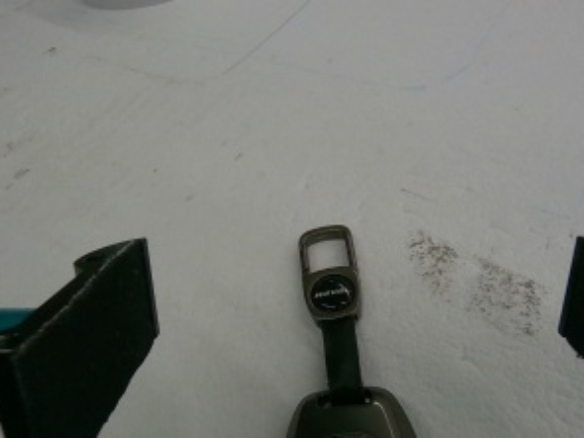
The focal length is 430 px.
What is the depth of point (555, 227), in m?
0.163
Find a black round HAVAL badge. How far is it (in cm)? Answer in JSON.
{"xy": [334, 291], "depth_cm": 15.2}
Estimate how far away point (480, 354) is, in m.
0.139
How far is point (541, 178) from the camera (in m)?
0.178
